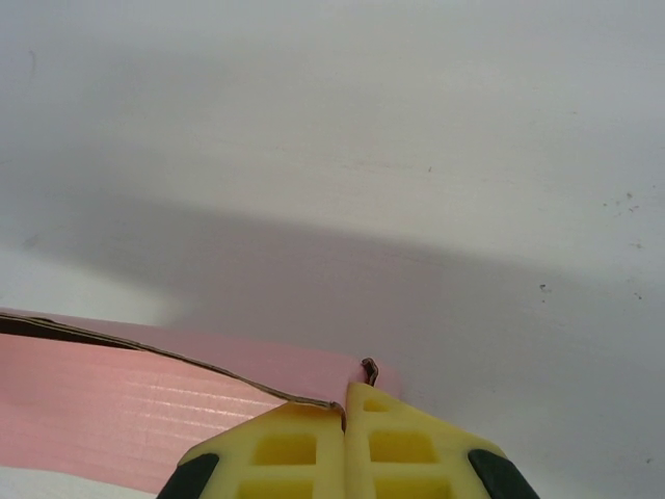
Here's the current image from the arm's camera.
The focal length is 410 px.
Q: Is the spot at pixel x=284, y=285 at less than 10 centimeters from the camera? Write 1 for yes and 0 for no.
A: 0
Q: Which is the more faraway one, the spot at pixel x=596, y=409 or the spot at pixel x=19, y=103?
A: spot at pixel x=19, y=103
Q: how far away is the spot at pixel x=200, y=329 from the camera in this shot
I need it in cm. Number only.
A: 23.6
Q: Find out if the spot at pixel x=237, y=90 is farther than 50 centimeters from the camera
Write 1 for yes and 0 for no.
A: 0
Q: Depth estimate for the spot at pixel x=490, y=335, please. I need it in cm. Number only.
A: 20.4
